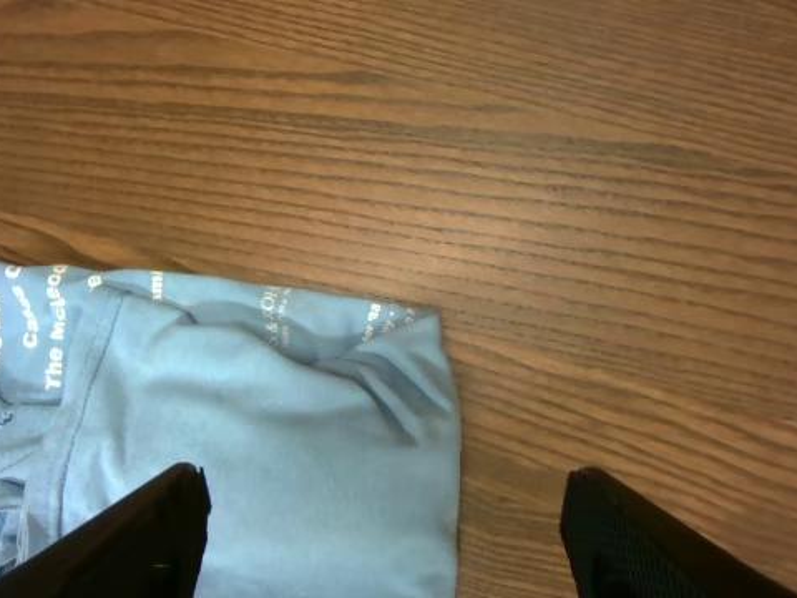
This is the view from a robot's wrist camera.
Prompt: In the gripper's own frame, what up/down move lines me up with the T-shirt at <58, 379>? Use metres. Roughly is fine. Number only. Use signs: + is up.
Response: -0.08

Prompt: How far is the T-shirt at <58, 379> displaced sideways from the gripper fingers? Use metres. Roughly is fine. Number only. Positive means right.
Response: -0.16

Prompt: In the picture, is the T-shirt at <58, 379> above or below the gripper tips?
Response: above

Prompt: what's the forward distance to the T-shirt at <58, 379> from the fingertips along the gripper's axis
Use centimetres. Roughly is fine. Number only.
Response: 15

